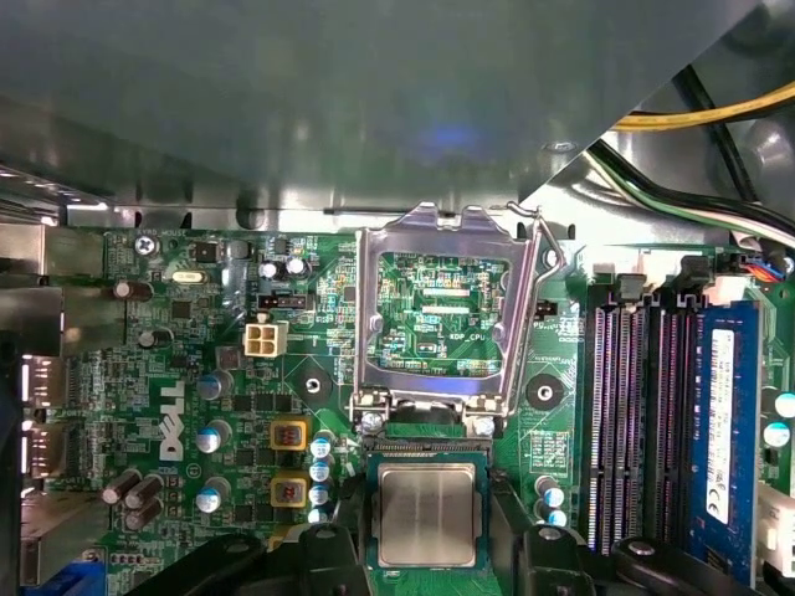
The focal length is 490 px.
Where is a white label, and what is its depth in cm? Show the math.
Pixel: (722, 385)
Edges: (717, 518), (723, 329)
Size in pixels = sqrt((723 - 717)^2 + (518 - 329)^2) = 189 px
Actual size ≈ 5.3 cm
Distance from the camera = focal length * actual size / size in pixels = 490 * 5.3 / 189 = 13.7 cm
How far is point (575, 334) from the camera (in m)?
0.159
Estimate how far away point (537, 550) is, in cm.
10.1
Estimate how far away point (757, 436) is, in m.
0.126
